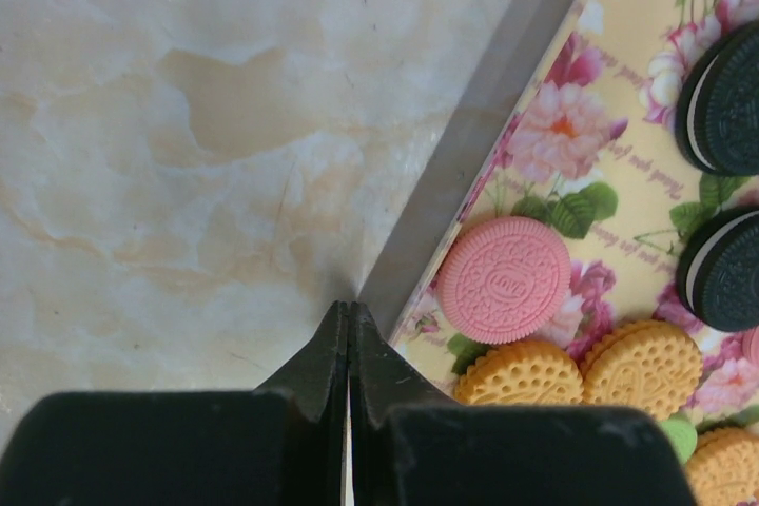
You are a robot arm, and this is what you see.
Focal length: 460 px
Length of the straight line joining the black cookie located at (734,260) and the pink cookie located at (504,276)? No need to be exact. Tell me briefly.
Somewhere around 80 mm.
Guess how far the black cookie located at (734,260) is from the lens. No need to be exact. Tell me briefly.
Depth: 152 mm.
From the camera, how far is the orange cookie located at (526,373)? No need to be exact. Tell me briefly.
Roughly 158 mm from the viewpoint.
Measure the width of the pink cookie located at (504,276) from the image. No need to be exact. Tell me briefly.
I'd say 44 mm.
